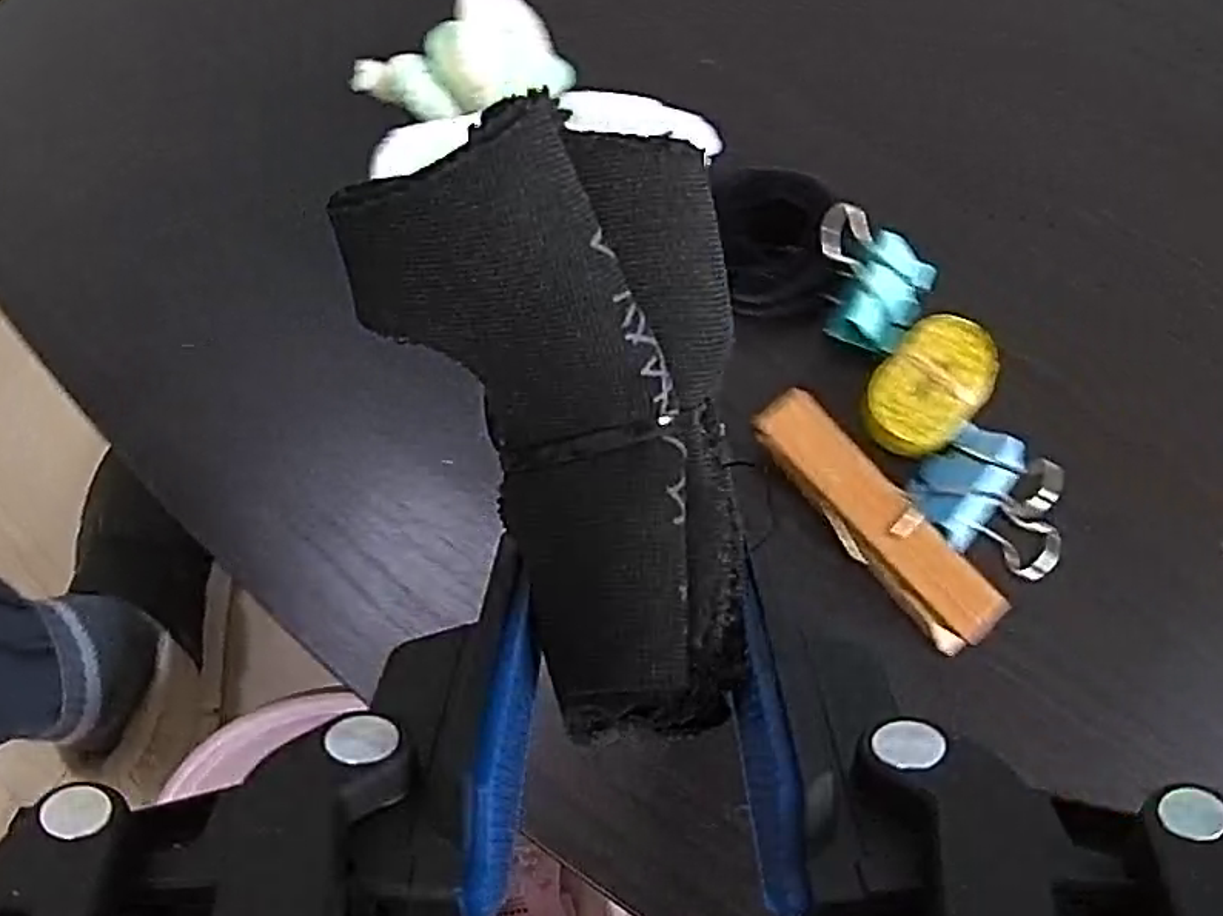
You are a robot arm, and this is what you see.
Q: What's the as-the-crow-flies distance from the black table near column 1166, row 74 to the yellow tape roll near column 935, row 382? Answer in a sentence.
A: Measured point to point, the black table near column 1166, row 74 and the yellow tape roll near column 935, row 382 are 13.6 centimeters apart.
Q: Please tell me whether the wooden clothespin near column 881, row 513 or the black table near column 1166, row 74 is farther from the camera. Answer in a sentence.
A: In terms of distance to the camera, between the wooden clothespin near column 881, row 513 and the black table near column 1166, row 74 the larger belongs to the black table.
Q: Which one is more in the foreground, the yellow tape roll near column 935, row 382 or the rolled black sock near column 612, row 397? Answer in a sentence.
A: For the yellow tape roll near column 935, row 382 versus the rolled black sock near column 612, row 397, closer to the camera is the rolled black sock.
